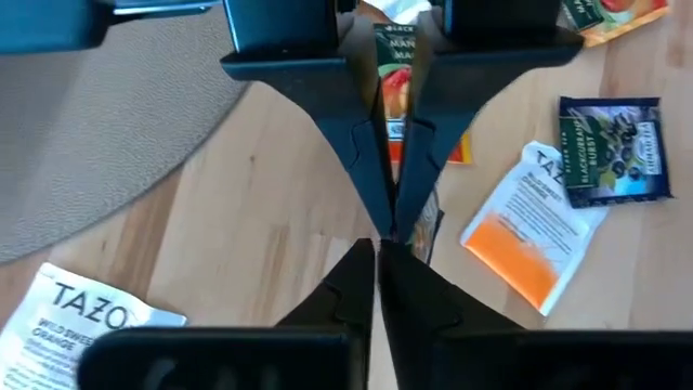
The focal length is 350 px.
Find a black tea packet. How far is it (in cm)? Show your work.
Pixel: (612, 142)
Opposite edges: (609, 98), (619, 203)
Span in the image = sqrt((619 - 609)**2 + (203 - 98)**2) = 105 px
True span ~ 6.6 cm
Distance = focal length * true span / span in the image = 350 * 6.6 / 105 = 22.0 cm
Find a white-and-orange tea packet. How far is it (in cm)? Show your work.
Pixel: (527, 234)
Opposite edges: (493, 192), (583, 256)
Span in the image = sqrt((583 - 493)**2 + (256 - 192)**2) = 110 px
True span ~ 6.6 cm
Distance = focal length * true span / span in the image = 350 * 6.6 / 110 = 21.0 cm
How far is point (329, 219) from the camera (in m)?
0.180
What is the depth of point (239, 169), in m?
0.173
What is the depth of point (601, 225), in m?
0.208
